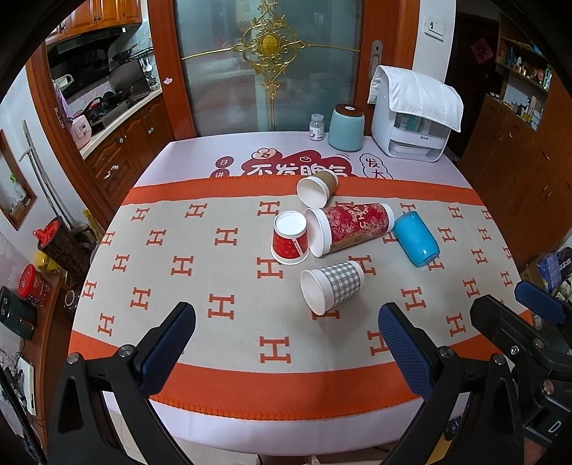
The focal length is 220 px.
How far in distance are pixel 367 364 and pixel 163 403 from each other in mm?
332

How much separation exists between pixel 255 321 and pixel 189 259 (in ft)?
0.59

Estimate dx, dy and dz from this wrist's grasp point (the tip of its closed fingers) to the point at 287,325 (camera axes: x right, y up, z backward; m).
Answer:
(0.003, -0.096, -0.199)

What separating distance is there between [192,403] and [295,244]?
31.0cm

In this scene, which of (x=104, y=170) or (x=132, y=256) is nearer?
(x=132, y=256)

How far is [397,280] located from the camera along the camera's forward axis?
0.37 meters

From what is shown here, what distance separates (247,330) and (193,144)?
669 mm

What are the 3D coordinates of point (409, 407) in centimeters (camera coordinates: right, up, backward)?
(19.7, -26.1, -23.2)

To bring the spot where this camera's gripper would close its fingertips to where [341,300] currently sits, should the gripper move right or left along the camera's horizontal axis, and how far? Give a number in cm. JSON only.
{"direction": "right", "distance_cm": 8.7}

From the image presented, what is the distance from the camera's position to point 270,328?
326mm

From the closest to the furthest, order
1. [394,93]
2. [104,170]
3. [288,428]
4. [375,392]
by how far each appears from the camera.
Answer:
1. [288,428]
2. [375,392]
3. [394,93]
4. [104,170]

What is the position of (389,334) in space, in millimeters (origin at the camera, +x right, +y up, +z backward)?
(51, -45, -93)

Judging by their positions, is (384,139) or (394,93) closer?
(394,93)

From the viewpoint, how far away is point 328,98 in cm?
65.9

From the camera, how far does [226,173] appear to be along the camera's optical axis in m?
0.57

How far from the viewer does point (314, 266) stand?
39.3 cm

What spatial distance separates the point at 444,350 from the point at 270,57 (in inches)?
31.23

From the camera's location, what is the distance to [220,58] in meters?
0.52

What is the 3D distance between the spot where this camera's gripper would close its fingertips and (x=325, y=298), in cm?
17.8

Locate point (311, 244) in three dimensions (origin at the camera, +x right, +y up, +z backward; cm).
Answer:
(4.8, -0.3, -39.8)

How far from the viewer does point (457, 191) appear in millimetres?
536

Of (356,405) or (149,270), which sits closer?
(356,405)

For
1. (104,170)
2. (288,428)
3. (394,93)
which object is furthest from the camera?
(104,170)

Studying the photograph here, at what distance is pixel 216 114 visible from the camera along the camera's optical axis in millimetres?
695

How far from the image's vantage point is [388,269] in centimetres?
38.5

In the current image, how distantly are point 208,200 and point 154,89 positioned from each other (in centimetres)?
209.1

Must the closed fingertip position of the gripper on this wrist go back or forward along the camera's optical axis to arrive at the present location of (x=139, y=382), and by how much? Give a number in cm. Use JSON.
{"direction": "back", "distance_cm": 7.4}
